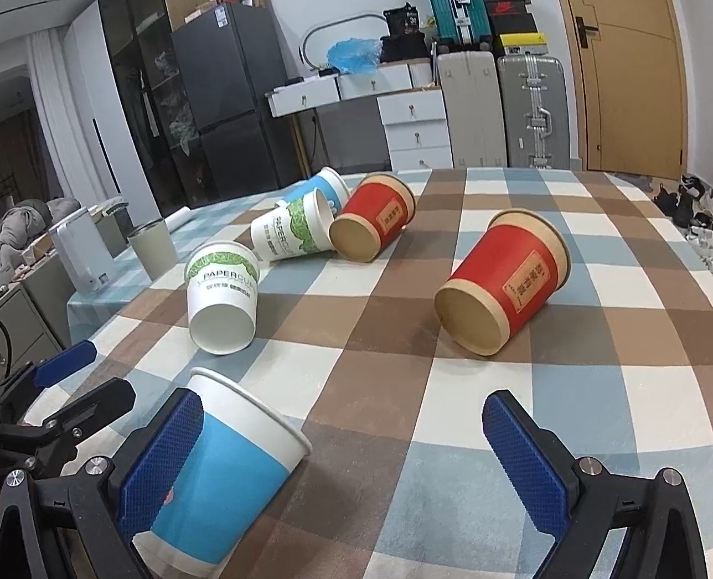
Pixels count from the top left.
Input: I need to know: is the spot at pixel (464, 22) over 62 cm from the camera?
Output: yes
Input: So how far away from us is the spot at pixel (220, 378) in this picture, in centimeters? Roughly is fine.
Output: 14 cm
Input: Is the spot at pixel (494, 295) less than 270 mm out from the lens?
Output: yes
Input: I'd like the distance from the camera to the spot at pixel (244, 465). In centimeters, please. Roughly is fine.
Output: 12 cm
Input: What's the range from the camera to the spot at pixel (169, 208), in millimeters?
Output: 2593 mm
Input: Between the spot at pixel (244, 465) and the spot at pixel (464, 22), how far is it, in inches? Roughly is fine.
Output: 76 in
